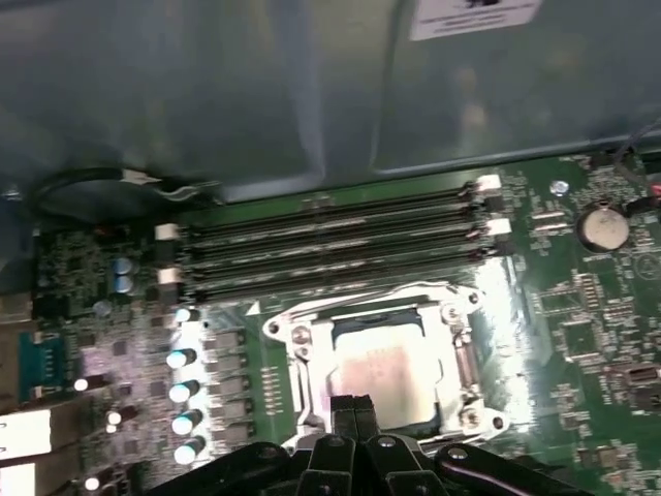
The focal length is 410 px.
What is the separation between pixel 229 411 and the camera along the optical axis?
182mm

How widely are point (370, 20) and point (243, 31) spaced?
30mm

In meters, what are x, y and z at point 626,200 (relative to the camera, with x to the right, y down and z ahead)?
(0.145, -0.025, 0.197)

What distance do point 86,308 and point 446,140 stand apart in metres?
0.185

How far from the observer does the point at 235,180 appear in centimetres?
18.6

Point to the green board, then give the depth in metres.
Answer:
(578,321), 0.188 metres

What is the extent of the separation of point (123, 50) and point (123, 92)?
18mm

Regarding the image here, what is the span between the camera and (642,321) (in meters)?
0.188

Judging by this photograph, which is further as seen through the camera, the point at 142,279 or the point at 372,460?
the point at 142,279

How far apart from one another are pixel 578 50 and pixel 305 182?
117 mm

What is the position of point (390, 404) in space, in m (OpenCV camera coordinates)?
(0.027, 0.066, 0.178)

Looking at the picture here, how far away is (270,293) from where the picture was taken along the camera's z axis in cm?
19.5

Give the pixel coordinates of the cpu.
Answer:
[381, 375]

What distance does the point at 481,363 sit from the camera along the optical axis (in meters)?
0.187

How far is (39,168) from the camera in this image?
0.140 metres

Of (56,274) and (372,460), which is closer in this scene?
(372,460)

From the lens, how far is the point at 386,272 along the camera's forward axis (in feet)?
0.635

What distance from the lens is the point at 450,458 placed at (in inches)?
4.17
